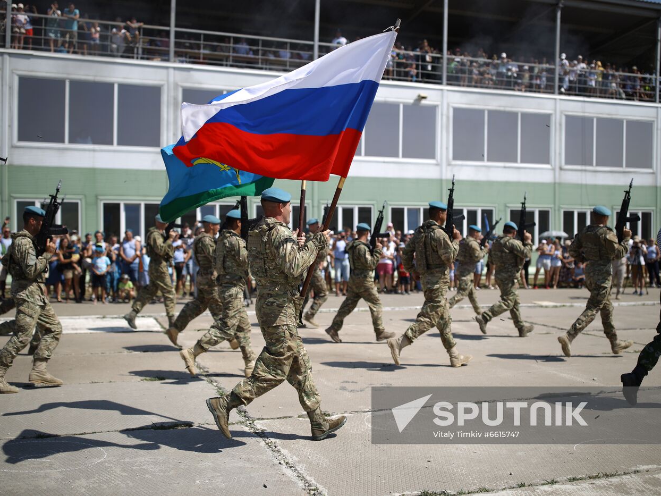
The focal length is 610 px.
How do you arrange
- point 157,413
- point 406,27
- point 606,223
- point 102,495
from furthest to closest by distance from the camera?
1. point 406,27
2. point 606,223
3. point 157,413
4. point 102,495

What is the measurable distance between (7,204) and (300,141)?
16617 mm

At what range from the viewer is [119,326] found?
11.0 m

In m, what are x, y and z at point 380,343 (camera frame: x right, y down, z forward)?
(0.78, 1.47, 9.47)

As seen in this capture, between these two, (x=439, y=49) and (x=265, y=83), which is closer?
(x=265, y=83)

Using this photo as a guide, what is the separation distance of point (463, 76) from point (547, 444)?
70.4ft

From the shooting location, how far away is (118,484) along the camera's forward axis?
4.01 metres

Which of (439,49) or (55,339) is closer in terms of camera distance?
(55,339)

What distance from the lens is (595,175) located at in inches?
964

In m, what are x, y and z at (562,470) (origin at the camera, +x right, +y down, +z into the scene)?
(1.61, 1.54, 4.23)

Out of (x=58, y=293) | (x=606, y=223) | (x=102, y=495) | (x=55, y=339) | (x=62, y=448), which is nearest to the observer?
(x=102, y=495)

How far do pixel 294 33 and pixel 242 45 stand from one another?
22.1 ft

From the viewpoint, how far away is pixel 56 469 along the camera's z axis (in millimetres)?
4244

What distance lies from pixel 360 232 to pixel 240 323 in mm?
3457

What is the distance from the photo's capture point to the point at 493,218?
76.2 feet

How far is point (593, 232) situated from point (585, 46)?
2605cm

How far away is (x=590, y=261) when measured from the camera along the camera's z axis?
8.13 metres

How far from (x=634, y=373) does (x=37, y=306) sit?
598cm

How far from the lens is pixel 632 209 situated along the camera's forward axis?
25.2 m

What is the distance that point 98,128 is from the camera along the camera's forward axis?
64.2 feet

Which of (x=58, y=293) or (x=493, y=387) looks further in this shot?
(x=58, y=293)

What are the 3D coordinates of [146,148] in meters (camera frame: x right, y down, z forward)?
(-5.91, -3.19, 19.91)

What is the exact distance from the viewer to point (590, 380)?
6.71 meters
